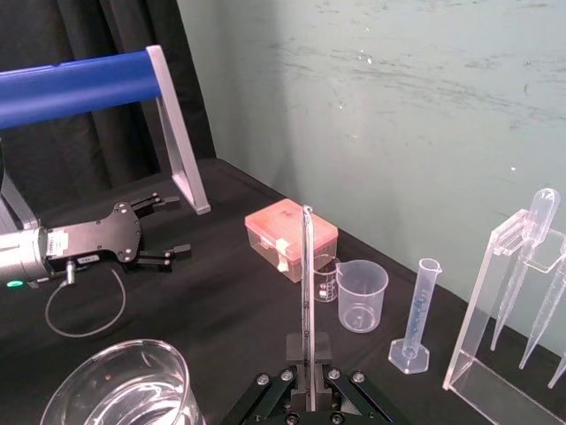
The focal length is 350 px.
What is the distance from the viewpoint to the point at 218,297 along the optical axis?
46.4 centimetres

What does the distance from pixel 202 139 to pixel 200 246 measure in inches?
20.00

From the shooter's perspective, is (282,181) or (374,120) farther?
(282,181)

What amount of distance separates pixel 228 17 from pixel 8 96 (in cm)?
76.7

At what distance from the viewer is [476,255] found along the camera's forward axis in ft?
2.294

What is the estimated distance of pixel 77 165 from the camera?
3.547 ft

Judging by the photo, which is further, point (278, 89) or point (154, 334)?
point (278, 89)

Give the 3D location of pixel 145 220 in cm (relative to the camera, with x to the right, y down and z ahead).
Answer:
(-26.0, 0.5, 64.1)

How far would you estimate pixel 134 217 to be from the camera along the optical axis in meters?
0.417

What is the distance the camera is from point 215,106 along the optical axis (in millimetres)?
1382

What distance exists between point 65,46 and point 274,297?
0.963 m

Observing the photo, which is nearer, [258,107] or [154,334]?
[154,334]

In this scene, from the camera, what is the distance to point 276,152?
1157 millimetres

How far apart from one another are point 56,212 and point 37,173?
19.99 inches

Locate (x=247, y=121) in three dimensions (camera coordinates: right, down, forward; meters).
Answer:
(-0.139, -0.341, 1.232)

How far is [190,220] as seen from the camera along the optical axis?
63.1cm

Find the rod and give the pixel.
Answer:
(307, 293)

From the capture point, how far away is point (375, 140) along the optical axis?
0.789 meters
